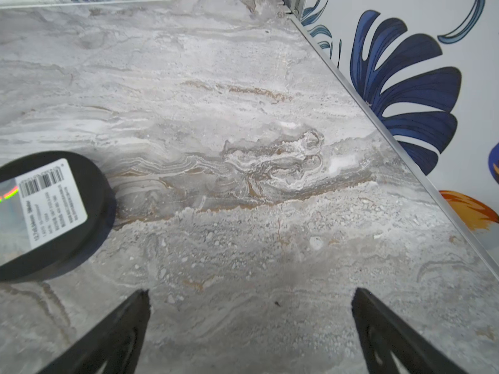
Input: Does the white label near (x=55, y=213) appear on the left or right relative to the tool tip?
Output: Left.
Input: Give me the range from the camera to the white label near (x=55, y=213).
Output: 13.5 cm.
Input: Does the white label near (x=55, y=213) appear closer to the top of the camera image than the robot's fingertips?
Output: Yes.
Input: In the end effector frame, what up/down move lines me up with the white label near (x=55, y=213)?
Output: 1.1 cm up.
